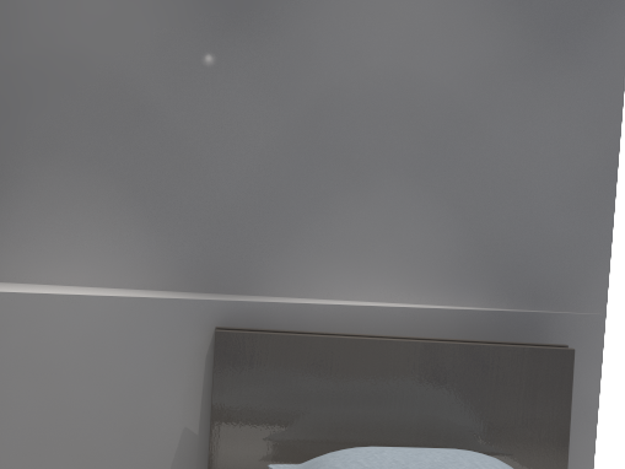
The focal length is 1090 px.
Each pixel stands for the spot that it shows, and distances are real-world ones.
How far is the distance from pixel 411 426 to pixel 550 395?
16.1 inches

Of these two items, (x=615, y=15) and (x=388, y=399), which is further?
(x=615, y=15)

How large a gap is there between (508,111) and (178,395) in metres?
1.30

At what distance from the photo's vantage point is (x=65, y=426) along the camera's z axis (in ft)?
10.1

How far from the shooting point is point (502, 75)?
330cm

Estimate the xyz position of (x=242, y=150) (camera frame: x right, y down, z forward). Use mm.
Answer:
(-210, -252, 3254)

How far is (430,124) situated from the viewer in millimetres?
3293

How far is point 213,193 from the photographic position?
3254 millimetres

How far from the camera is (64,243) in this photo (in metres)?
3.23

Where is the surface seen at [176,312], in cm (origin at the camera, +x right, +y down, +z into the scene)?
(-39, 22, 312)

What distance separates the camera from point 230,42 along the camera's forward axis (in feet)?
10.6

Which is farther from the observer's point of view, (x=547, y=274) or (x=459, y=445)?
(x=547, y=274)

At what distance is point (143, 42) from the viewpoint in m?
3.21

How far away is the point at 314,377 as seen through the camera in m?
3.09

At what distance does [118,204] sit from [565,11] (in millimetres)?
1455

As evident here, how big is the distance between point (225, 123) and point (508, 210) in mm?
897

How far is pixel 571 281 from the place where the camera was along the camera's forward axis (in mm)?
3361

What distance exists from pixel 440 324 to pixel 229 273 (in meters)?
0.65

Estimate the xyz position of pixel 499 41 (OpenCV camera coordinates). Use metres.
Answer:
(0.56, -0.58, 3.29)

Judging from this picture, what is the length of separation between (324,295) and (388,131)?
0.53 metres
